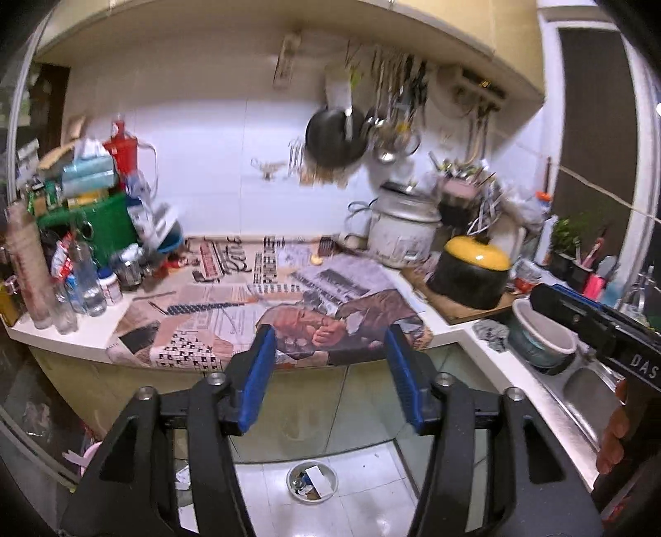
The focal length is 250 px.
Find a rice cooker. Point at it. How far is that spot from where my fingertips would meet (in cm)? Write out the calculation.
Where the fingertips would meet: pixel (330, 332), depth ~ 13.1 cm
Rice cooker: pixel (405, 222), depth ~ 80.1 cm
Ahead = object depth - fingertip depth = 80.1 - 13.1 = 67.0 cm
Right of the fingertips ~ 24.4 cm
Down from the fingertips ~ -17.9 cm
Straight-line distance = sqrt(ahead**2 + right**2 + down**2) = sqrt(67.0**2 + 24.4**2 + (-17.9)**2) = 73.5 cm
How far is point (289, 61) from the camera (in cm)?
62.1
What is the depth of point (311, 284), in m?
0.740
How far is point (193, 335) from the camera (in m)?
0.480
